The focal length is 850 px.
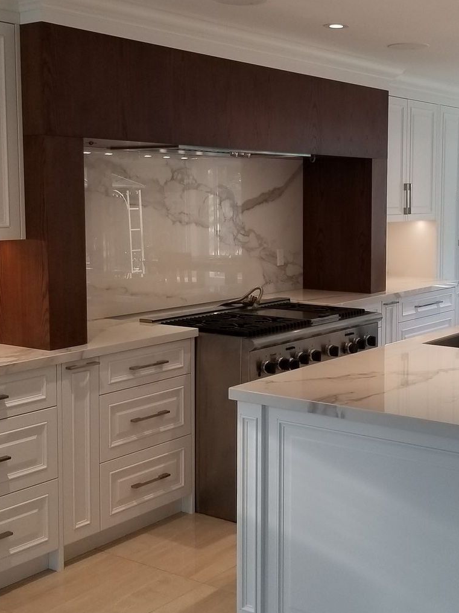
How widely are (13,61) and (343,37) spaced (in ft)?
6.29

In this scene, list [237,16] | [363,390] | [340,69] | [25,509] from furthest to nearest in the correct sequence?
[340,69]
[237,16]
[25,509]
[363,390]

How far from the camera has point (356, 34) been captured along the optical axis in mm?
4423

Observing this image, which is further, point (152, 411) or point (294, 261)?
point (294, 261)

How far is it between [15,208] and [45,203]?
135 millimetres

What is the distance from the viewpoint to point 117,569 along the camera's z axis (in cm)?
352

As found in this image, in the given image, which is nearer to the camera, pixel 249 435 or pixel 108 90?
pixel 249 435

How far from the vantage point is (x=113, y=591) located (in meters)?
3.32

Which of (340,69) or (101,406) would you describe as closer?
(101,406)

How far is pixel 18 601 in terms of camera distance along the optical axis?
324 centimetres

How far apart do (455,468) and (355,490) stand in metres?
0.34

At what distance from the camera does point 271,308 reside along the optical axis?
488 centimetres

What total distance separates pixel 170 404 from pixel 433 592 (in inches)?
69.3

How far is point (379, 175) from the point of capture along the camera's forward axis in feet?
18.1

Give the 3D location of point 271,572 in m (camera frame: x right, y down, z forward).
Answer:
(0.14, 0.87, 2.78)

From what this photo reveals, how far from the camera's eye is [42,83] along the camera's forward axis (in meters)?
3.38

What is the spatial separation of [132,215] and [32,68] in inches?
46.4

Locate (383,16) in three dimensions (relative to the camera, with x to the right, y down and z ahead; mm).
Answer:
(736, -1379, 4004)

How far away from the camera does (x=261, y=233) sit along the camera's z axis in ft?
17.7

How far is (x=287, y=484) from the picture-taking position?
8.98 ft

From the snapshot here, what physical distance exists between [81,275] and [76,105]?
71 cm

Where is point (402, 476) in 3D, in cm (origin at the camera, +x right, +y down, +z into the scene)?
(51, 50, 250)

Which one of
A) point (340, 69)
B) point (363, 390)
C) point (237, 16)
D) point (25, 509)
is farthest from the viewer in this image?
point (340, 69)
